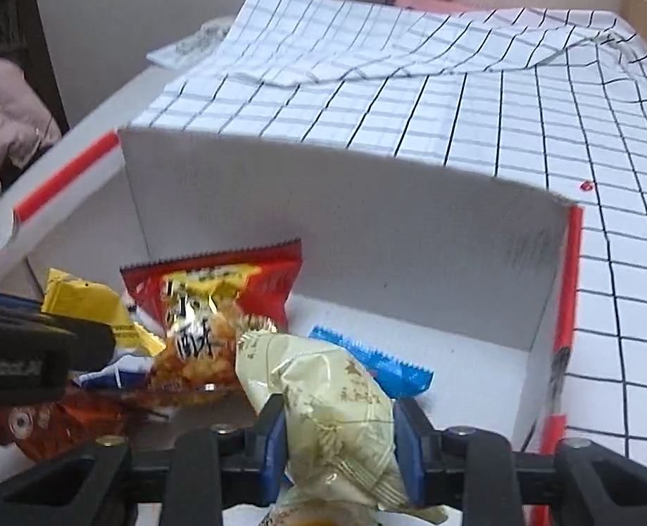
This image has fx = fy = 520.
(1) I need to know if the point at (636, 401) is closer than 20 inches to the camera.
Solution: yes
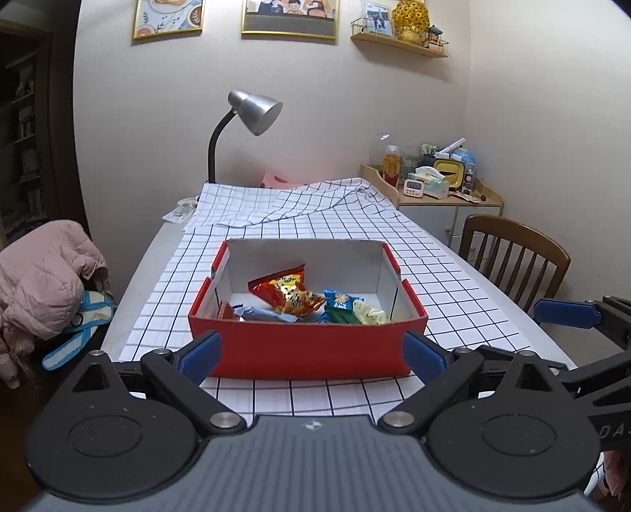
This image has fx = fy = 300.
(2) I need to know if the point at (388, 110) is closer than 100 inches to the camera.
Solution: yes
